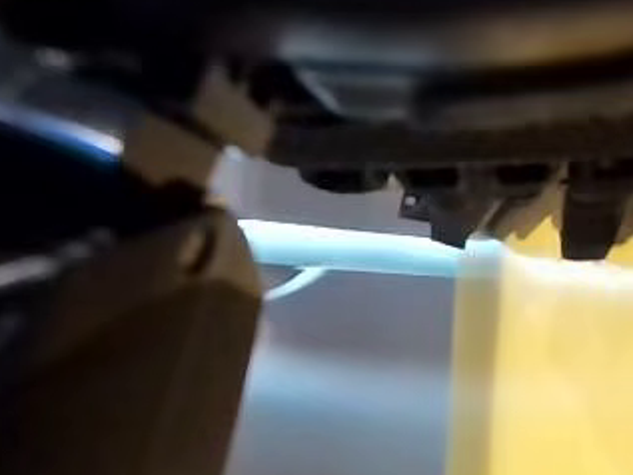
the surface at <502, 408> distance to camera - 18.6 cm.
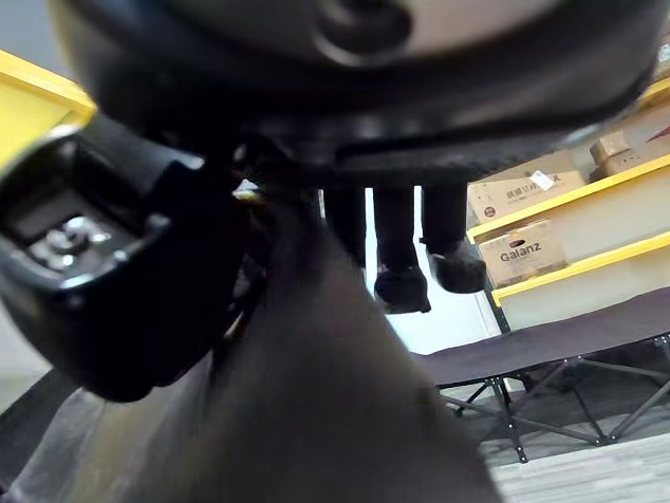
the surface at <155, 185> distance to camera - 6.0 cm.
